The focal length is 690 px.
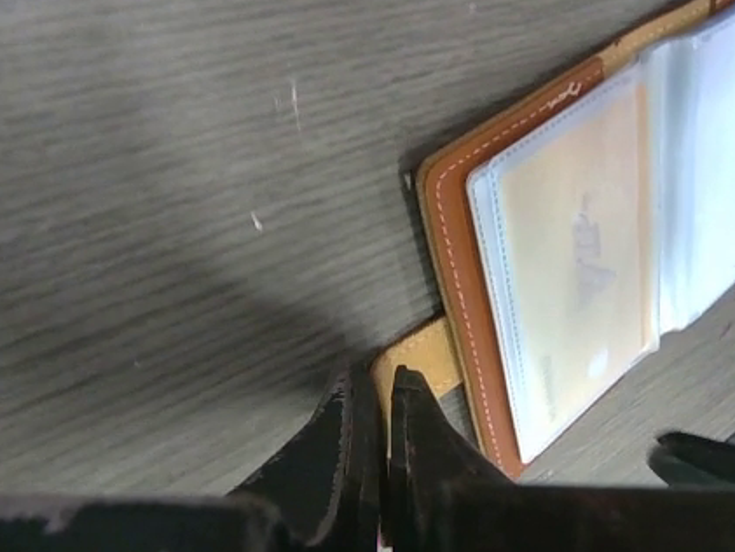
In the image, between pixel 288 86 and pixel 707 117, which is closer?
pixel 288 86

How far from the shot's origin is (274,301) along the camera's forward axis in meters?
0.134

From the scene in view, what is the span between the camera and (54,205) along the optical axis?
10.5cm

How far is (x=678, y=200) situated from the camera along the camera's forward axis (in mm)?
190

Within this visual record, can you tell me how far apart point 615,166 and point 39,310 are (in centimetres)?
13.4

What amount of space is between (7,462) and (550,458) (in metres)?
0.159

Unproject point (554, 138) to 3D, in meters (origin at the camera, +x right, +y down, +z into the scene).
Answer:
(0.042, -0.031, 0.154)

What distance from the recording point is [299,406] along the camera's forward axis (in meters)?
0.147

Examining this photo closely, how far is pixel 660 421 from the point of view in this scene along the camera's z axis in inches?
10.05

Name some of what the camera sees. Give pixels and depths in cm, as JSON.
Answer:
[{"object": "card", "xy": [578, 250], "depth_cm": 17.3}, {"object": "holder", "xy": [631, 210], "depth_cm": 18.1}]

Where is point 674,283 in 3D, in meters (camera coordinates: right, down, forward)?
(0.093, 0.002, 0.204)

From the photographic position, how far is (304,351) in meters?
0.142

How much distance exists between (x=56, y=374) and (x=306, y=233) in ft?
0.164

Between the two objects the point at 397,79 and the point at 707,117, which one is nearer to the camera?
the point at 397,79

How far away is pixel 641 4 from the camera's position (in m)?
0.166

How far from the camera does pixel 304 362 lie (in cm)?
14.3

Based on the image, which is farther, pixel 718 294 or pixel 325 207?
pixel 718 294

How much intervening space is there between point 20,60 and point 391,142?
6.6 centimetres
